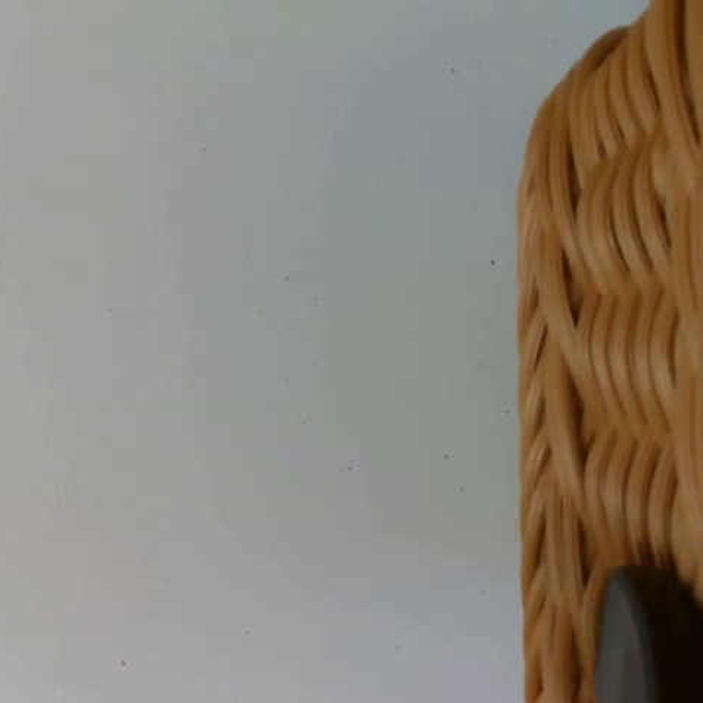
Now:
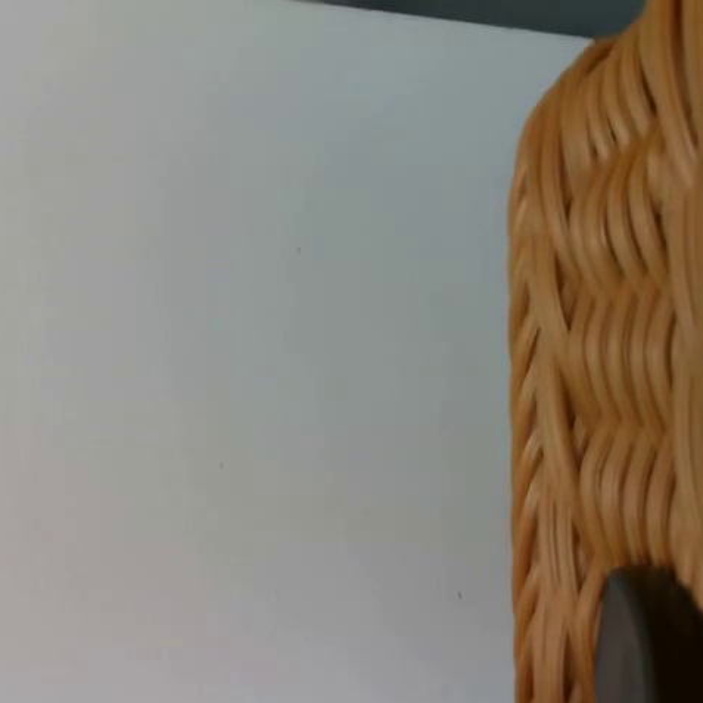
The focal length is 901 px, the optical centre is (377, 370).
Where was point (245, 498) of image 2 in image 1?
[242, 190]
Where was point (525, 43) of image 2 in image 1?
out of view
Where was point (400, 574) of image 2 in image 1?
[425, 251]
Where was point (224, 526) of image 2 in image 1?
[224, 222]
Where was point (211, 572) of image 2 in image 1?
[219, 270]
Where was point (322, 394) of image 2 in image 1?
[311, 63]
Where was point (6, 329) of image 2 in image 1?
out of view
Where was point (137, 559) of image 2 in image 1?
[138, 264]
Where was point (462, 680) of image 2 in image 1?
[505, 350]
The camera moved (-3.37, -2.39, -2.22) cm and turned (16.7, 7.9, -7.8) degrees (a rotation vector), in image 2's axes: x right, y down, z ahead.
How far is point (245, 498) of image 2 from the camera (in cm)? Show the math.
Match in image 1: (242, 190)
Lens distortion: small
With the camera's turn undone = (242, 190) rotated by (-16.7, -7.9, 7.8) degrees = (123, 428)
Shift in x = 123 − 245 = -122 px
Pixels from centre = 123 − 377 = -254 px
Depth = (focal length × move right − pixels from centre × move ahead) ÷ shift = (901 × (-3.37) − (-254) × (-2.22)) ÷ (-122) = (-3036.37 − 563.88) ÷ (-122) = -3600.25 ÷ (-122) = 29.5 cm
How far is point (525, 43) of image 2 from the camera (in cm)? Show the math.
Match in image 1: out of view, so can't triangulate
Estimated depth ≈ 39.7 cm
